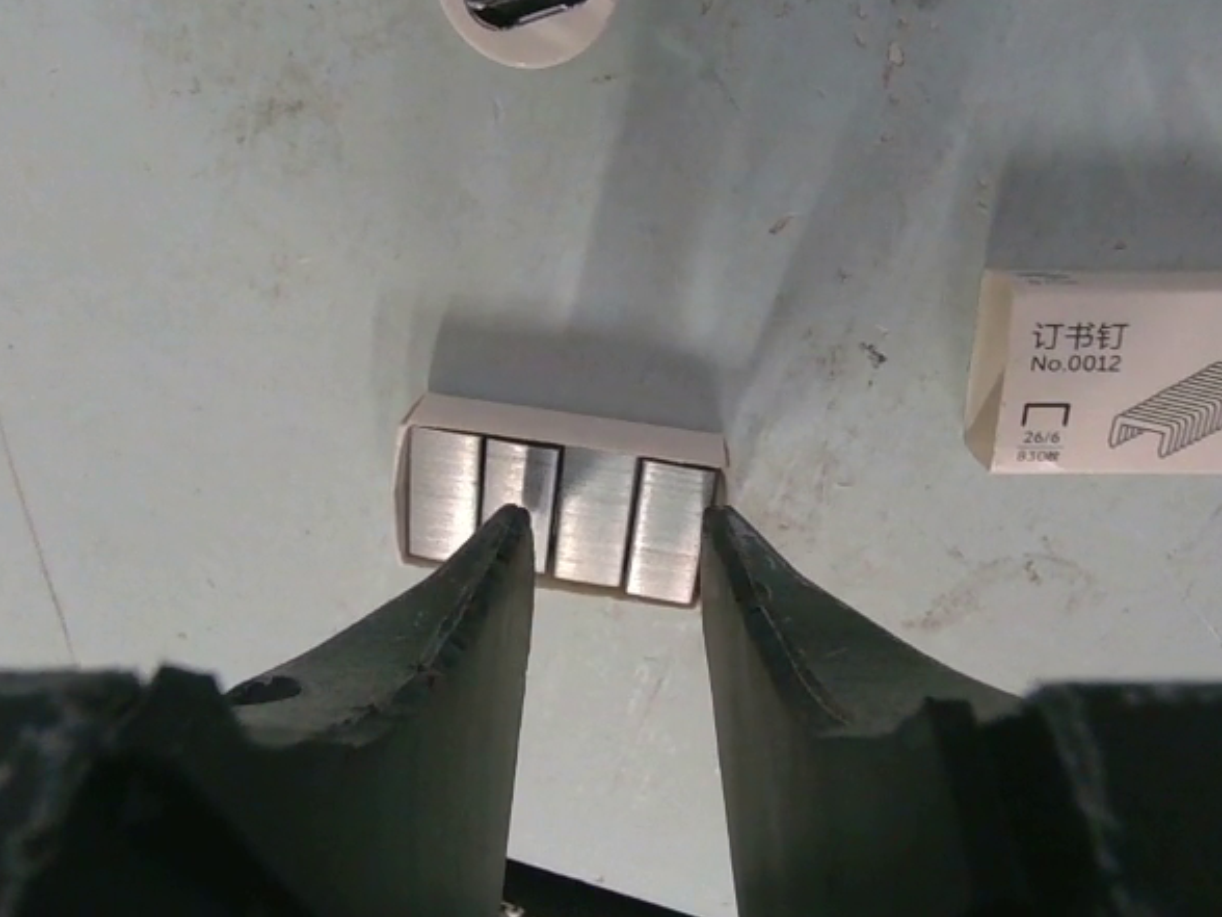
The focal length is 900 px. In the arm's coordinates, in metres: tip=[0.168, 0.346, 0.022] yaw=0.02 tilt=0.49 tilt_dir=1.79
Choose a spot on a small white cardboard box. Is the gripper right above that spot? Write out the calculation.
Small white cardboard box: at (1146, 373)
Spot straight below the gripper: (619, 503)
Error right in the picture ≈ 0.080 m
Error up in the picture ≈ 0.028 m
Picture right, in the arm's axes = (cos(yaw), sin(yaw)) = (cos(0.02), sin(0.02)) = (1.000, 0.020)
Picture up, in the arm's axes = (-sin(yaw), cos(yaw)) = (-0.020, 1.000)
Move = error right * picture right + error up * picture up = 0.080 * (1.000, 0.020) + 0.028 * (-0.020, 1.000) = (0.079, 0.030) m
New position = tip + move = (0.168, 0.346) + (0.079, 0.030) = (0.247, 0.376) m
Length of the move = sqrt(0.079^2 + 0.030^2) = 0.085 m
Lined up (within 0.02 m)? 0.085 >= 0.02, so no
